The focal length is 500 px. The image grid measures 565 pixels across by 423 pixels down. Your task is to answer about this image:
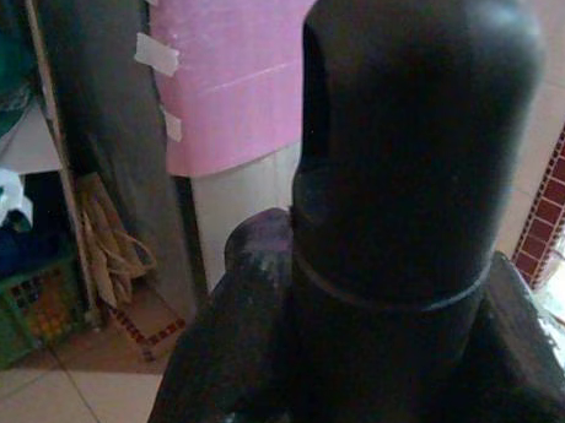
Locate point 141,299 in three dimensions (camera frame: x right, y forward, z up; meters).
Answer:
(-0.288, 1.041, -0.181)

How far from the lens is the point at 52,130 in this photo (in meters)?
0.798

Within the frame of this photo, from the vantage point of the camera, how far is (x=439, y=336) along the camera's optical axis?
5.8 cm

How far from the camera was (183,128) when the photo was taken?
644 millimetres

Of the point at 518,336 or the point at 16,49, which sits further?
the point at 16,49

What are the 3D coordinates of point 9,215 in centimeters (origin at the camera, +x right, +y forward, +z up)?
(-38.2, 71.6, -0.5)

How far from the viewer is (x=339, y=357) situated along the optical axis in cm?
6.1

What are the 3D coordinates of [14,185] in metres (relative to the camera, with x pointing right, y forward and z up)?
(-0.367, 0.699, 0.036)

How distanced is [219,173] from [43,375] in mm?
568

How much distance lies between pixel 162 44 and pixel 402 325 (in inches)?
23.16

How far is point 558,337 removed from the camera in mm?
60

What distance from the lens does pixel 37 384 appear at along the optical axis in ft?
3.117

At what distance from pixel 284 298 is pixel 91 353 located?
40.89 inches

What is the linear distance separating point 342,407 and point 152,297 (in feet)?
3.368

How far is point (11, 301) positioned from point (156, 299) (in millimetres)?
267

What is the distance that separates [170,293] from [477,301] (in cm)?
95.3

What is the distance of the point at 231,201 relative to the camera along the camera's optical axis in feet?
2.497

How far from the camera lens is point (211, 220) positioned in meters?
0.753

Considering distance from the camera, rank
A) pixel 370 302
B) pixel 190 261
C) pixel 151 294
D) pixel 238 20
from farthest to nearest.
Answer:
1. pixel 151 294
2. pixel 190 261
3. pixel 238 20
4. pixel 370 302

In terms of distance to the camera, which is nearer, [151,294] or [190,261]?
[190,261]

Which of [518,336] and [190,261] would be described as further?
[190,261]

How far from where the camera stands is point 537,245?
1.011 m

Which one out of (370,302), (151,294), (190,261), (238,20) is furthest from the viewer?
(151,294)
